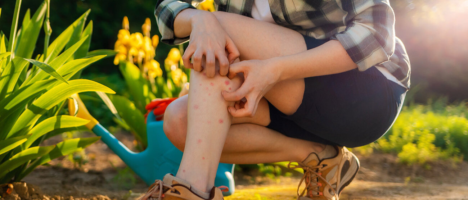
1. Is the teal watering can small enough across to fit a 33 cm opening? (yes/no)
yes
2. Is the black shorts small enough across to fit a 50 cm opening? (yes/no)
yes
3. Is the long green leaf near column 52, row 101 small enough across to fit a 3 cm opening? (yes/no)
no
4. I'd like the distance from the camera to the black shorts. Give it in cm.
144 cm
